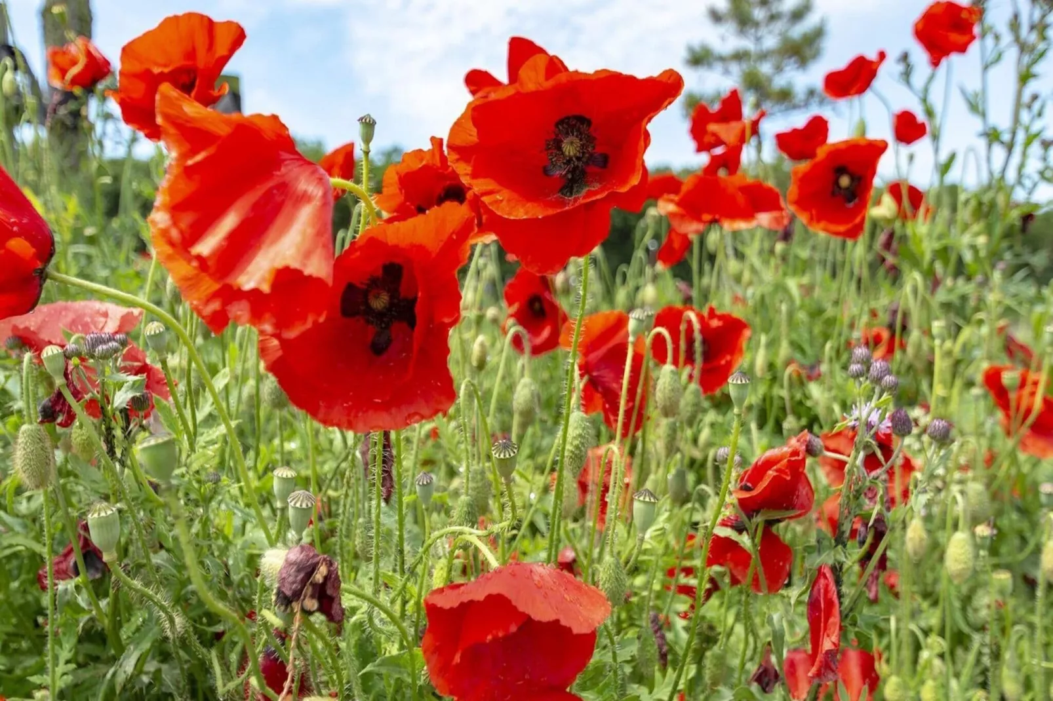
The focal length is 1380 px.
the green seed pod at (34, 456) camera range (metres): 0.403
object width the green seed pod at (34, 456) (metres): 0.011
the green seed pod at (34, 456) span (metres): 0.019
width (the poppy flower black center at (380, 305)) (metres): 0.026
